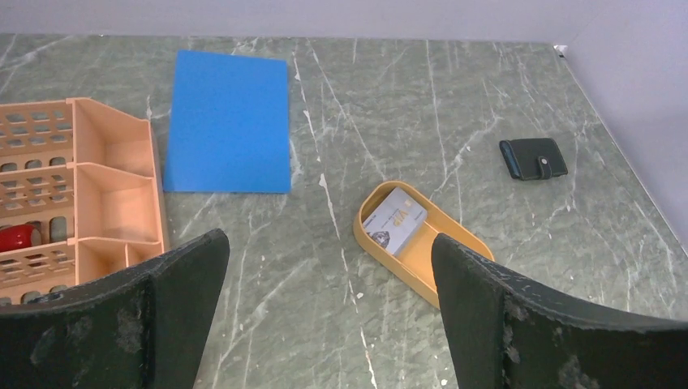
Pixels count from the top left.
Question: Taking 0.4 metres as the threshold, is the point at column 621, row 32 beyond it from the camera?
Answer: yes

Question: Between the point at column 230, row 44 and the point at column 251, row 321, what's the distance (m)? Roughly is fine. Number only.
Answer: 0.43

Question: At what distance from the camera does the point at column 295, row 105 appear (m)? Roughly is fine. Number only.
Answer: 0.54

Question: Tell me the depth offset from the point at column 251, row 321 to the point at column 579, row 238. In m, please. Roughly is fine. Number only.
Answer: 0.16

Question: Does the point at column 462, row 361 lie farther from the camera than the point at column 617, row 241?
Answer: no

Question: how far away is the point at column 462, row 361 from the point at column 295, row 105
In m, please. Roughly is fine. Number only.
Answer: 0.49

